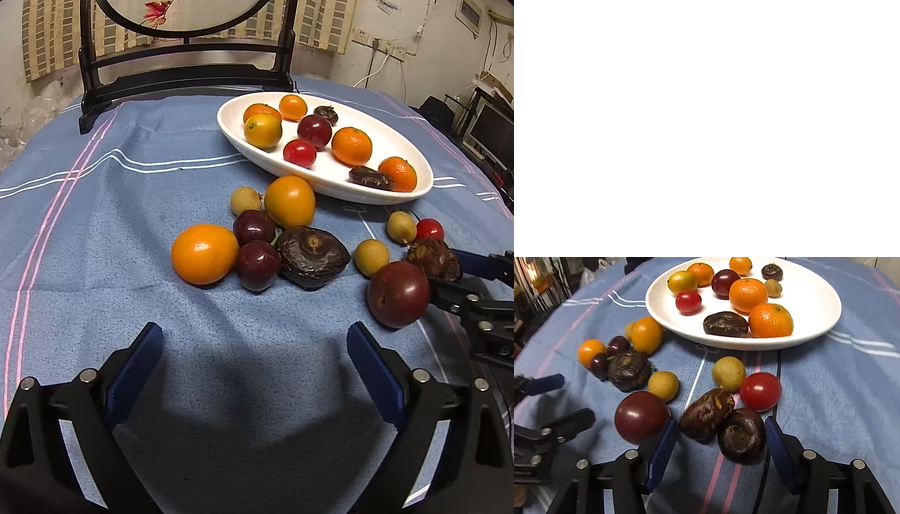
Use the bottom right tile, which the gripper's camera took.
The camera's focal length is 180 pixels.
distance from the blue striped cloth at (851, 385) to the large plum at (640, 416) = 18cm
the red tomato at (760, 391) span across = 3cm
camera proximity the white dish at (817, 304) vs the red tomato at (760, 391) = the red tomato
